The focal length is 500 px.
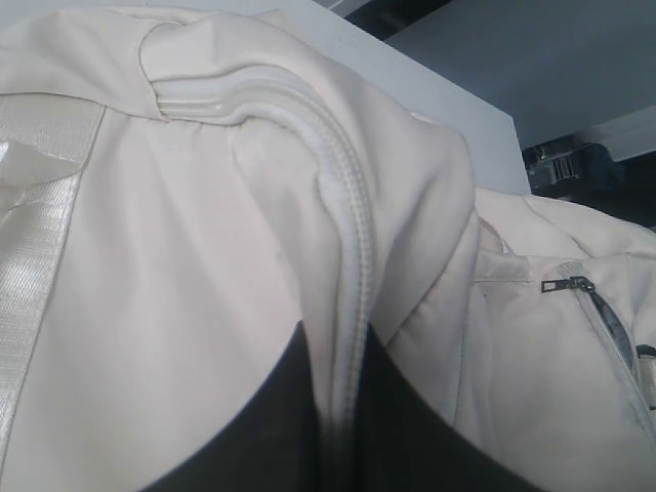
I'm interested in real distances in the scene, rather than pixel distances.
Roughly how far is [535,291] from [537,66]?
1.382 meters

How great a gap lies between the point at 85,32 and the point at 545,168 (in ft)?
8.963

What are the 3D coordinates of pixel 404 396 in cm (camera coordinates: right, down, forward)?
(1.3, 2.8, 8.4)

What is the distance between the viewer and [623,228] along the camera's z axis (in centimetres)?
41.5

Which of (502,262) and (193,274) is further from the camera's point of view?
(502,262)

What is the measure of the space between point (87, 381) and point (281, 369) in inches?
5.04

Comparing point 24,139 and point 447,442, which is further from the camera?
point 24,139

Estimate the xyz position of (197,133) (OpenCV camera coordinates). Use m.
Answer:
(-0.059, -0.041, 0.230)

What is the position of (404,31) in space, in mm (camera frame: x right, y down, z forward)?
(190, -465, 1228)

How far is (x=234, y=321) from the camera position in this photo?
0.215 m

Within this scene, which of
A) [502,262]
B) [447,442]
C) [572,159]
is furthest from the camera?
[572,159]

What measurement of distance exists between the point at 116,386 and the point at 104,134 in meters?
0.108

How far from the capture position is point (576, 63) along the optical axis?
1601mm

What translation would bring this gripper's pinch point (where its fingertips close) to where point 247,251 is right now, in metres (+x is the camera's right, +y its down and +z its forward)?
(-0.036, -0.019, 0.102)

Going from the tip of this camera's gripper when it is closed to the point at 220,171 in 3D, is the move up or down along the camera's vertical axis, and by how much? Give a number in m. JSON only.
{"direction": "up", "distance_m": 0.055}

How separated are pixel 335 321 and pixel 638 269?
0.358 metres

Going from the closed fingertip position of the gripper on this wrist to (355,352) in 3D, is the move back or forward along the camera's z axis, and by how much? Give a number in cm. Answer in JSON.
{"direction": "back", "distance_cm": 2.1}

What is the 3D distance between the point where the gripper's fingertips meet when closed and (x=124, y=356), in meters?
0.113

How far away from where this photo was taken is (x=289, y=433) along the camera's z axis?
7.3 cm

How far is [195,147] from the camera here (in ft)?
0.753

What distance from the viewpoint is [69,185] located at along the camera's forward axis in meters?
0.207

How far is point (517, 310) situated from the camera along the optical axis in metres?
0.383

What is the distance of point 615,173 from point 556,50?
4.761ft

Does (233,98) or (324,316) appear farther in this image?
(233,98)

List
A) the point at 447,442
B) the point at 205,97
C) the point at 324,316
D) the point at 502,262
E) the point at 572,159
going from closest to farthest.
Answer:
the point at 447,442
the point at 324,316
the point at 205,97
the point at 502,262
the point at 572,159

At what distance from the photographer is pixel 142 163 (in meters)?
0.229

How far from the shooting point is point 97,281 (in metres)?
0.202
